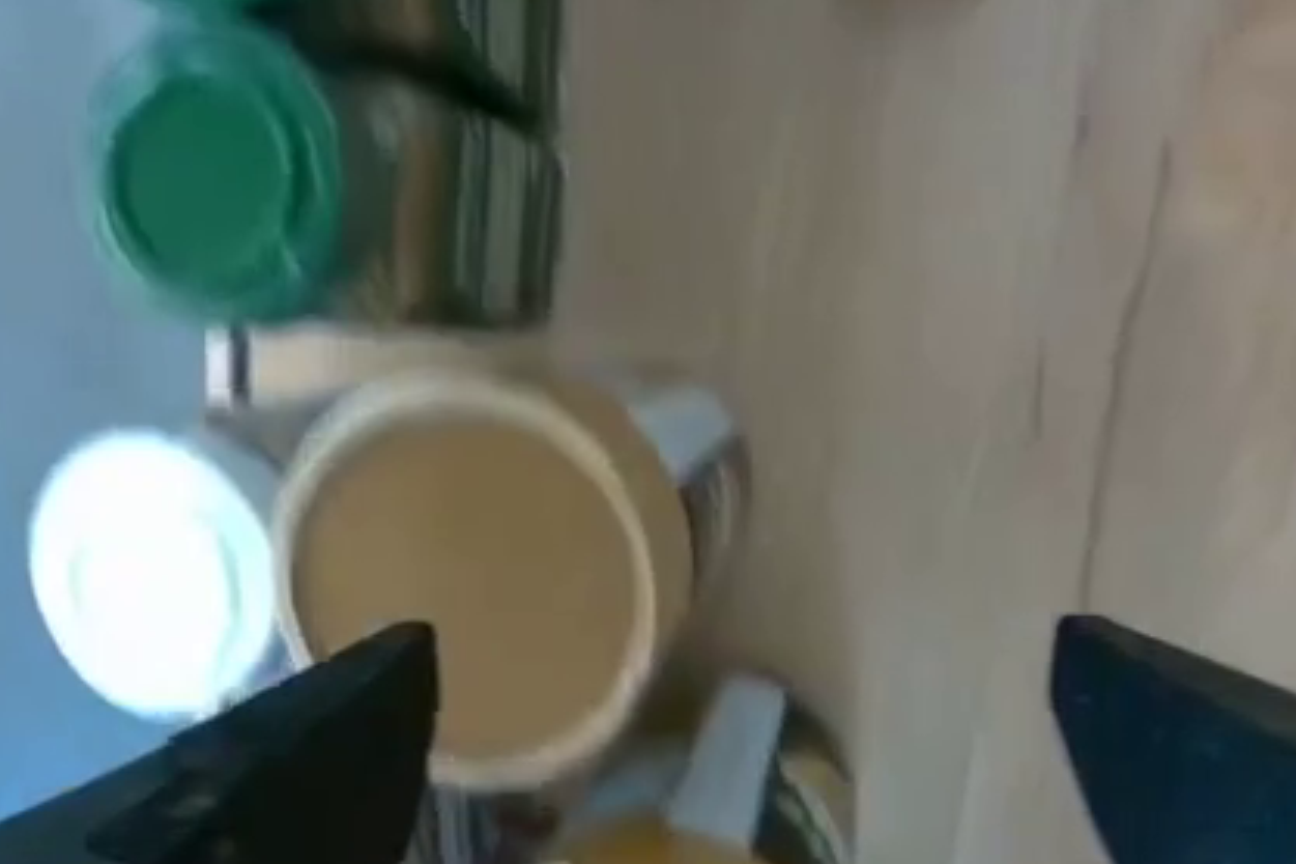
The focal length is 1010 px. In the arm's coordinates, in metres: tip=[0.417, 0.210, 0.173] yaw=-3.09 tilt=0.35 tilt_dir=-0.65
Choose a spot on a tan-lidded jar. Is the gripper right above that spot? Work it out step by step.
Tan-lidded jar: at (483, 576)
Spot straight below the gripper: (856, 502)
Error right in the image ≈ -0.040 m
Error up in the image ≈ 0.004 m
Image right, in the arm's axes = (cos(yaw), sin(yaw)) = (cos(-3.09), sin(-3.09)) = (-0.999, -0.052)
Image up, in the arm's axes = (-sin(yaw), cos(yaw)) = (0.052, -0.999)
Move = error right × image right + error up × image up = -0.040 × (-0.999, -0.052) + 0.004 × (0.052, -0.999) = (0.040, -0.002) m
Target = tip + move = (0.417, 0.210) + (0.040, -0.002) = (0.457, 0.208) m
Length of the move = √(0.040² + (-0.002)²) = 0.040 m
Lined up (within 0.02 m)? 0.040 ≥ 0.02, so no
